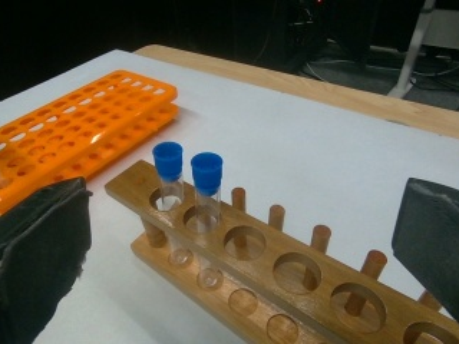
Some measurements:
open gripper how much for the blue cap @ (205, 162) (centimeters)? 1.5 centimeters.
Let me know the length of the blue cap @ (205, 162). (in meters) 0.023 meters.
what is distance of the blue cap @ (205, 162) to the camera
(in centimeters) 16.1 centimeters.
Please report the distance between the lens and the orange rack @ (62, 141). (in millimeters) 330 millimeters.
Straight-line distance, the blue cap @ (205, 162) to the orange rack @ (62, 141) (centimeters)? 23.1 centimeters.
